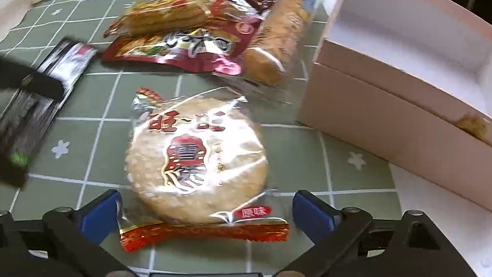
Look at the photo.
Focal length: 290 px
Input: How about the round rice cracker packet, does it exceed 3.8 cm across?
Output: Yes
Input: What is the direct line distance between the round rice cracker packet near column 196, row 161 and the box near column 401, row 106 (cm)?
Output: 12.0 cm
